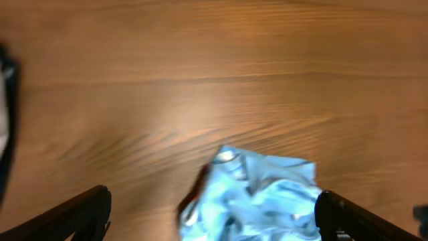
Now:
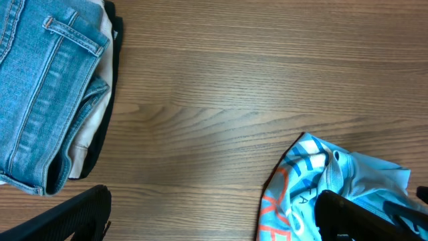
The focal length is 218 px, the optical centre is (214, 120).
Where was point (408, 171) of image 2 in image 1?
[313, 164]
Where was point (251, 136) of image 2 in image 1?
[172, 157]
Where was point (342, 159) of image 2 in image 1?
[255, 164]
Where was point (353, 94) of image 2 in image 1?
[259, 105]
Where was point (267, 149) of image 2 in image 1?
[189, 167]
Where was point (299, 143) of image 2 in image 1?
[217, 156]
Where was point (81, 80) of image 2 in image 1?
out of view
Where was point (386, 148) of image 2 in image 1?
[294, 147]
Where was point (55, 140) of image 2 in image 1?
out of view
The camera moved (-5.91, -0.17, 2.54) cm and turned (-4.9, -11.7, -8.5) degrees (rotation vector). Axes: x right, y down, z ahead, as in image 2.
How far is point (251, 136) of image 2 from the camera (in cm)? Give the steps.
In image 1: (172, 157)
Lens distortion: small
Corrected for the turn = (172, 157) rotated by (4.9, 11.7, 8.5) degrees = (214, 134)
Shift in x = 214 - 251 = -37 px
Pixels from centre = 214 - 214 = 0 px
Depth = (focal length · move right - pixels from centre · move ahead) / shift = (218 · (-5.91) - 0 · 2.54) / (-37) = (-1288.38 - 0) / (-37) = -1288.38 / (-37) = 34.8 cm
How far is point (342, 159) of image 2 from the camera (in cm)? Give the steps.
In image 1: (255, 164)
Lens distortion: small
Corrected for the turn = (255, 164) rotated by (4.9, 11.7, 8.5) degrees = (296, 156)
Shift in x = 296 - 342 = -46 px
Pixels from centre = 296 - 214 = 82 px
Depth = (focal length · move right - pixels from centre · move ahead) / shift = (218 · (-5.91) - 82 · 2.54) / (-46) = (-1288.38 - 208.28) / (-46) = -1496.66 / (-46) = 32.5 cm
